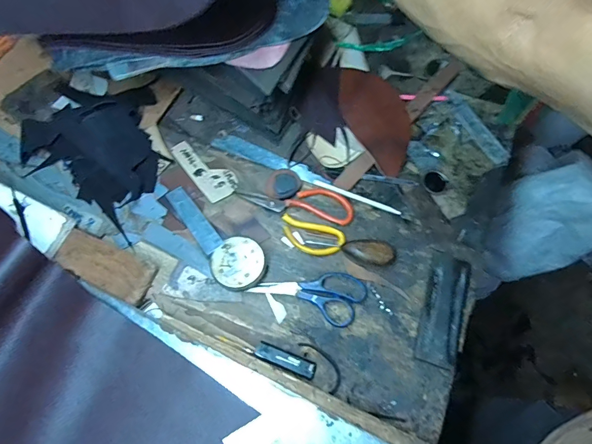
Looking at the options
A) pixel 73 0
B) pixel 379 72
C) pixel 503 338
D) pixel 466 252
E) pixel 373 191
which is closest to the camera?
pixel 73 0

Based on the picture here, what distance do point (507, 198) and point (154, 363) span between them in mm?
872

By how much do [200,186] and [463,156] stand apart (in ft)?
1.433

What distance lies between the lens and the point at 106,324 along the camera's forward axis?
0.493 m

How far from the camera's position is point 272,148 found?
0.629 m

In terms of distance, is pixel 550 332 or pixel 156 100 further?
pixel 550 332

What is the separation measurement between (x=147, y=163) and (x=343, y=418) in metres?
0.459

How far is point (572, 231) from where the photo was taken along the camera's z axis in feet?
2.870

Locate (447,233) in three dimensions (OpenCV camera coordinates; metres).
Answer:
(0.233, 0.018, 0.570)

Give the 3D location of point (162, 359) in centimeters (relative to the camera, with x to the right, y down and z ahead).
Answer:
(-17.2, 17.6, 47.8)

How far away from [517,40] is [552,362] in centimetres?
142.9

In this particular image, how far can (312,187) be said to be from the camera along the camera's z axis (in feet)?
1.918

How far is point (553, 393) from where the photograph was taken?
50.08 inches

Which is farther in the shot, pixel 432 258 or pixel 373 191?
pixel 373 191

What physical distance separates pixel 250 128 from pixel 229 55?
137 millimetres

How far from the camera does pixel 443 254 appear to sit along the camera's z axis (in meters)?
0.531

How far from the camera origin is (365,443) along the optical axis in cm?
43.3

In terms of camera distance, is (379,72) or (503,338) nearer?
(379,72)

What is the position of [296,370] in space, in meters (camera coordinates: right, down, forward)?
(0.000, 0.194, 0.484)

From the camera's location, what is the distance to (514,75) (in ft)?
0.939

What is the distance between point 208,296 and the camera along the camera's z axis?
531 millimetres

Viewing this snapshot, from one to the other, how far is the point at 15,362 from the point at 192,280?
0.233 metres

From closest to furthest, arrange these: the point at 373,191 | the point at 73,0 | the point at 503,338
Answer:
1. the point at 73,0
2. the point at 373,191
3. the point at 503,338
